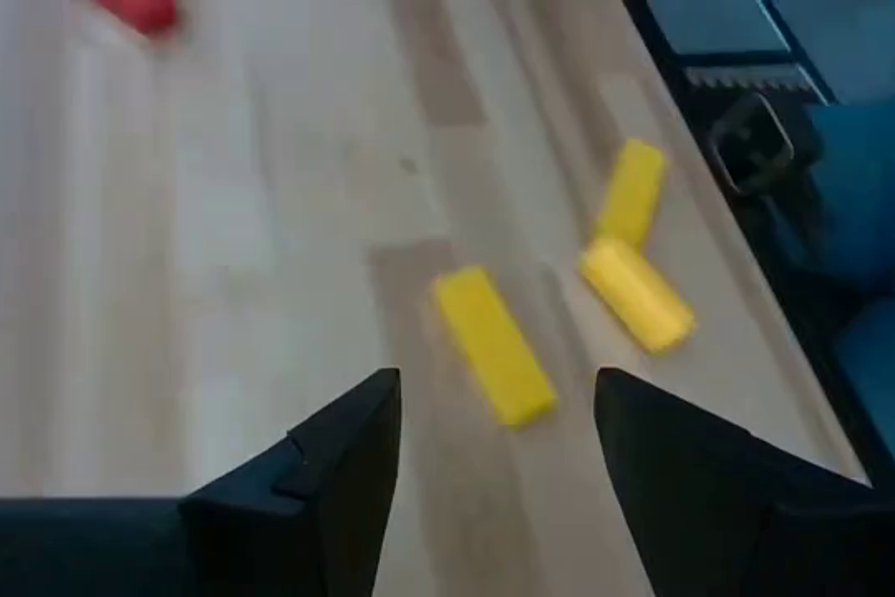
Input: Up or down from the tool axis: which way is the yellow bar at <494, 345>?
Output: Down.
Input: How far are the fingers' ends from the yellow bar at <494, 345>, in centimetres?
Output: Roughly 13.8 centimetres.
